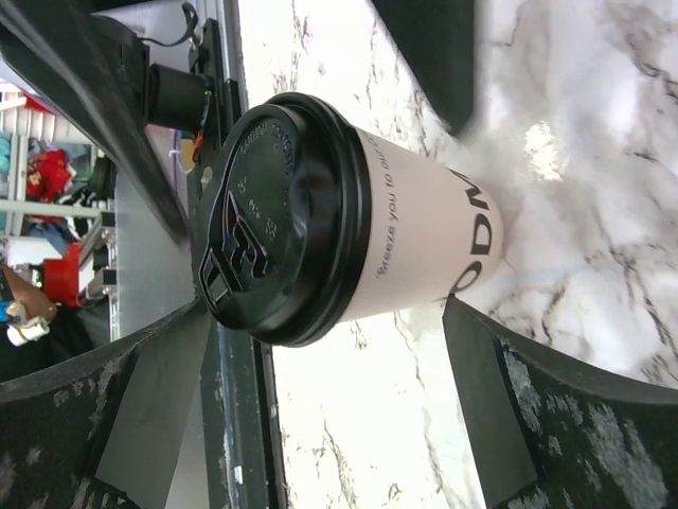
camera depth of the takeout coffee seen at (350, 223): 5 in
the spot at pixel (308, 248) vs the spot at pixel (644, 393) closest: the spot at pixel (644, 393)
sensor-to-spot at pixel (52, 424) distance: 3 in
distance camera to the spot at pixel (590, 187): 7 in
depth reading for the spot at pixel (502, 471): 4 in
